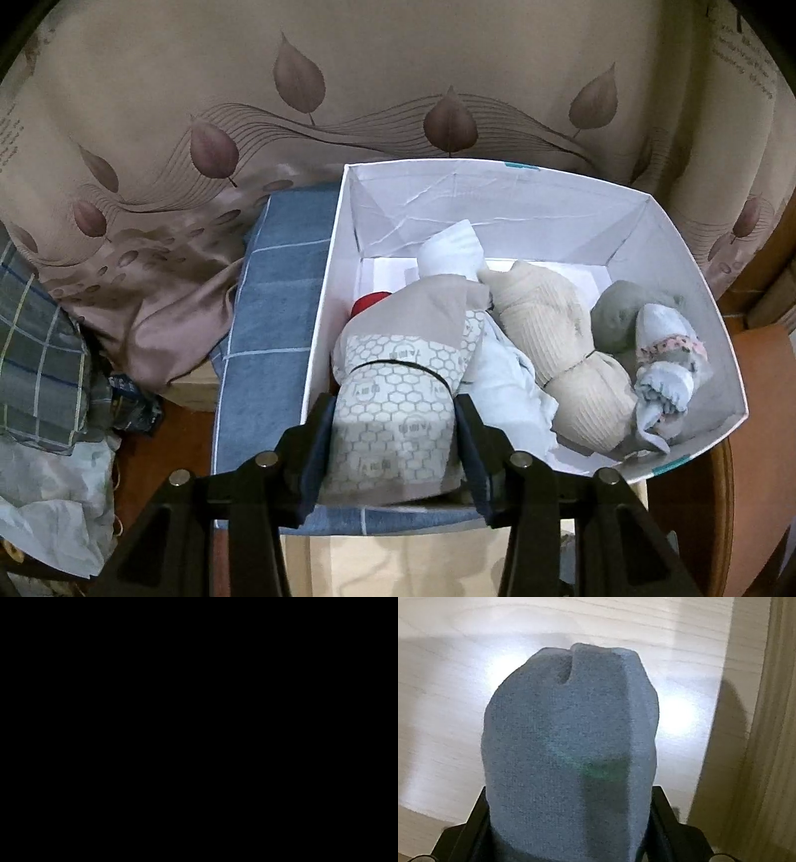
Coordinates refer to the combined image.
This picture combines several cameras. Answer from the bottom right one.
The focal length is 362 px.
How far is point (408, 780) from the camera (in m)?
0.13
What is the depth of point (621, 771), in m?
0.08
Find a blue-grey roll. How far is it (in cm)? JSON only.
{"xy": [575, 752], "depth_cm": 8.2}
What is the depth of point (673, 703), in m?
0.13
